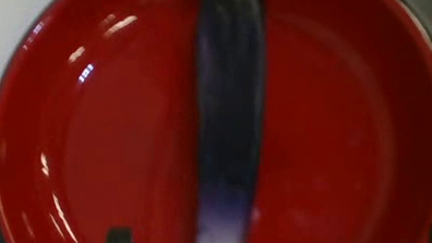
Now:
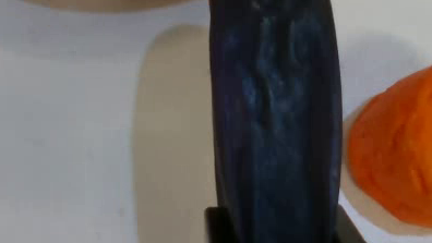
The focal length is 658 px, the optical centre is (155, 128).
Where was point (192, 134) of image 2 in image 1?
out of view
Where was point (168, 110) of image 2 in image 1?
out of view
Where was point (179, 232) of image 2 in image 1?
out of view
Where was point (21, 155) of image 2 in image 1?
out of view
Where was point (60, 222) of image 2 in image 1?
out of view
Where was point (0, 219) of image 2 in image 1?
out of view
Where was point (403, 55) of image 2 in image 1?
out of view
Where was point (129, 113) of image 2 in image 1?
out of view
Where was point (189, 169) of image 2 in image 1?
out of view
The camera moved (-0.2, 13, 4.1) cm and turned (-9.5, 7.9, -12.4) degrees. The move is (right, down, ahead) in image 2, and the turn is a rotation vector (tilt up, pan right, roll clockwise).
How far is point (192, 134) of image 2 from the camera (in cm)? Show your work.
Match in image 1: out of view, so can't triangulate
Depth by eye ≈ 29.2 cm
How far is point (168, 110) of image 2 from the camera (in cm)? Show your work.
Match in image 1: out of view, so can't triangulate
Depth by eye ≈ 29.4 cm
